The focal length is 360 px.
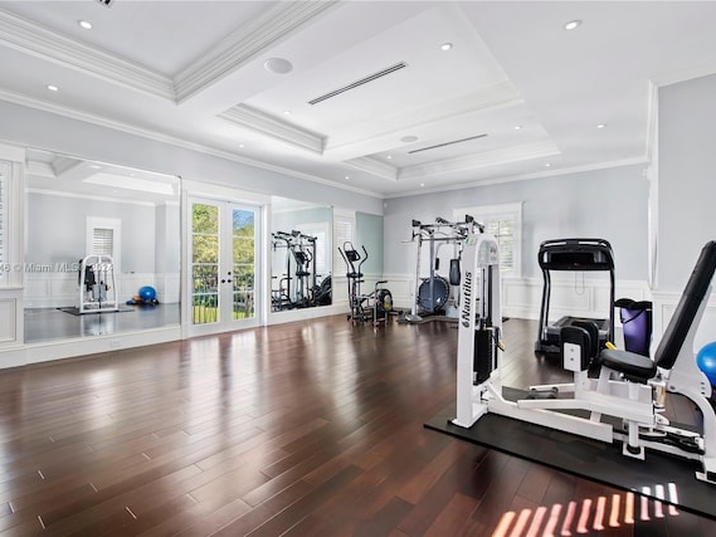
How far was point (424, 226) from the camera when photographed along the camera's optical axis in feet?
24.4

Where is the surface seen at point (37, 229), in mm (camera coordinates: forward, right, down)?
(4532, -4112, -499)

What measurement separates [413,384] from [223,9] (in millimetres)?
3866

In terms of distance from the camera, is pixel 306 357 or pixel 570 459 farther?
pixel 306 357

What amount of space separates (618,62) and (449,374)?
351cm

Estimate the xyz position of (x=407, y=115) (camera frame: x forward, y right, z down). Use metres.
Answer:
(5.30, 0.72, -2.27)

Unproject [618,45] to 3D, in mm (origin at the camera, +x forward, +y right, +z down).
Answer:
(3196, 2315, -1980)

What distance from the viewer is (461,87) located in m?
4.53

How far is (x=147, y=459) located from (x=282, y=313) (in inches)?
208

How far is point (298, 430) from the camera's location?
2.56 meters

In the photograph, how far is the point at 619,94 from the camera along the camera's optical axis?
4127mm

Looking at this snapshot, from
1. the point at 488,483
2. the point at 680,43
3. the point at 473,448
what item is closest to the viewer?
the point at 488,483

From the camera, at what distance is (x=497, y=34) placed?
3.03m

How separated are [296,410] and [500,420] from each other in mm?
1591

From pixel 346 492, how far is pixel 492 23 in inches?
138

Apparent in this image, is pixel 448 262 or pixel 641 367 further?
pixel 448 262

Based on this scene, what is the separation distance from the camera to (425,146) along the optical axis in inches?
257

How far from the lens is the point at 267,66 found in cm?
354

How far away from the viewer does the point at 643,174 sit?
638cm

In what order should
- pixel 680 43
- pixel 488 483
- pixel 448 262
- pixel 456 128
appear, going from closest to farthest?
1. pixel 488 483
2. pixel 680 43
3. pixel 456 128
4. pixel 448 262

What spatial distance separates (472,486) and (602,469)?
80cm

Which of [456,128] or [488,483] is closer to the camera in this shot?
[488,483]

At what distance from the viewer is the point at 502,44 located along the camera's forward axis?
3.17m
